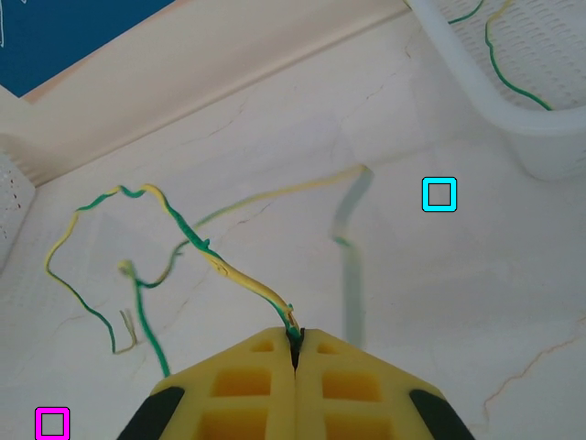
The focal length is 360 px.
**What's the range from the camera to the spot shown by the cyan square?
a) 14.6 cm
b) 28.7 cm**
b

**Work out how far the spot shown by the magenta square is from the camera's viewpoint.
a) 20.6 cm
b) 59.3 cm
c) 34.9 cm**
c

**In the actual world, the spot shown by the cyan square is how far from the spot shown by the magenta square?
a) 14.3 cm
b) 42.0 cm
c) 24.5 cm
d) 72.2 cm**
b

